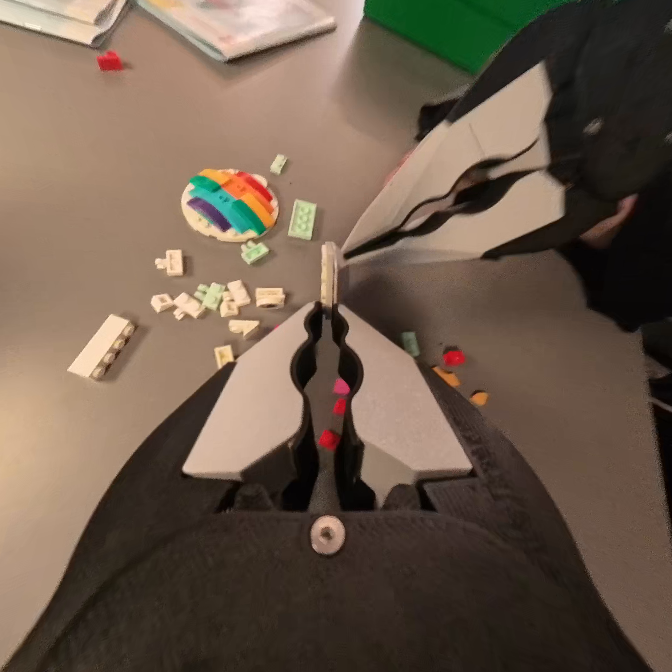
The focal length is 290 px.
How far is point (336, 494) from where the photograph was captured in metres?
0.15

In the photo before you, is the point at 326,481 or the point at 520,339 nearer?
the point at 326,481

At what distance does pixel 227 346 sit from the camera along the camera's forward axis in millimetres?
155

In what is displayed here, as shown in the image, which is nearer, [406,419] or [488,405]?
[406,419]

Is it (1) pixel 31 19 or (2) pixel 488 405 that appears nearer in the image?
(2) pixel 488 405

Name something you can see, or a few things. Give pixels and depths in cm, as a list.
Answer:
- long white brick [100,346]: 14.3 cm
- mint plate [302,219]: 21.3 cm
- rainbow build [229,206]: 19.2 cm
- green bin [435,24]: 35.2 cm

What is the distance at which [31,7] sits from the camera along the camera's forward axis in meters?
0.23

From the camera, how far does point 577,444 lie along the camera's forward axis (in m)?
0.20

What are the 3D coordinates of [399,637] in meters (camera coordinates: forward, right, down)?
(0.040, 0.009, 0.041)

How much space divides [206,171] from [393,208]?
151 mm

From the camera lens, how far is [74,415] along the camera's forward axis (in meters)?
0.14

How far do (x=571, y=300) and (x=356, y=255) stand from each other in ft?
0.72

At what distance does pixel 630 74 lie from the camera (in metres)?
0.12

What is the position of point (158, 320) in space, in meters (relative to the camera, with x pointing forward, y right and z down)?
(0.162, -0.100, -0.009)

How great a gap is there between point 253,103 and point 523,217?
0.25 metres

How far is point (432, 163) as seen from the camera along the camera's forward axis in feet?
0.40

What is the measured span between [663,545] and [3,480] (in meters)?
0.35

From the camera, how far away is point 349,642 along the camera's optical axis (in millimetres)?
40
